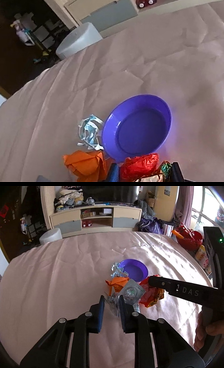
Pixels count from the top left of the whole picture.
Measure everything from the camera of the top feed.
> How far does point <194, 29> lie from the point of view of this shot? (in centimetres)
25.0 cm
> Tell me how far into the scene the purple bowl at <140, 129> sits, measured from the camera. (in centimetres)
17.9 cm
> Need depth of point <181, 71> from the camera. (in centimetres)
20.4 cm
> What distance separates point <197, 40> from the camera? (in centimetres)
22.8 cm
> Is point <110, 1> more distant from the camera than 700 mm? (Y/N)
Y
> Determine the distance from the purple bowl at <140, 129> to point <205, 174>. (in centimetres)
8.3 cm
